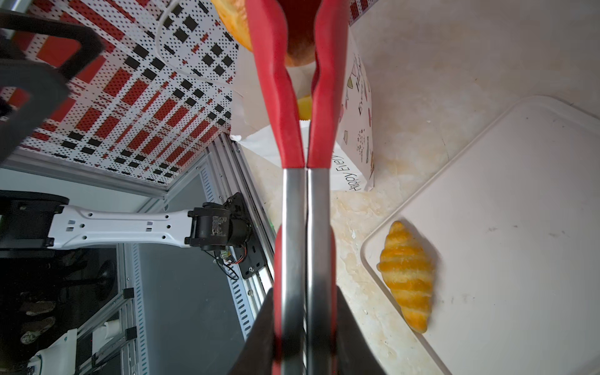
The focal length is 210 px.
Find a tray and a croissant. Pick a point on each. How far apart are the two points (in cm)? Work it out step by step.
Tray: pixel (503, 217), depth ~ 31.9 cm
Croissant: pixel (405, 266), depth ~ 32.0 cm
Offset in the image plane ~ 16.4 cm
Depth offset = 32.0 - 31.9 = 0.1 cm
Distance = sqrt(offset in the image plane**2 + depth offset**2) = sqrt(16.4**2 + 0.1**2) = 16.4 cm
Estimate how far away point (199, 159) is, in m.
0.683
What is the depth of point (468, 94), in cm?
38.2
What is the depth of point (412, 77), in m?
0.435
